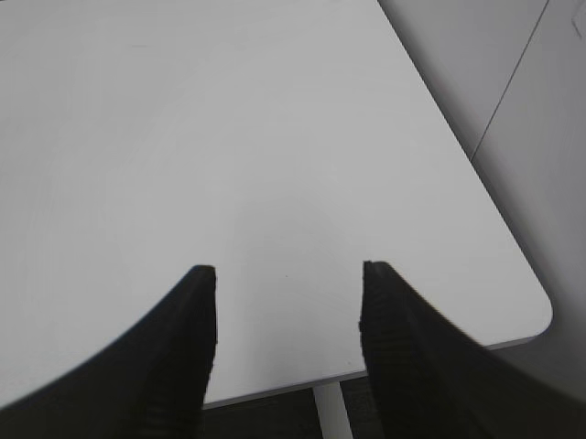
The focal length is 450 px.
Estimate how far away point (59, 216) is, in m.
0.400
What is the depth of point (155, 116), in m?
0.472
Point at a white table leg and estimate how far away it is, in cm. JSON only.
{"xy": [331, 412], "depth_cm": 102.1}
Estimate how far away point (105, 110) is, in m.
0.475
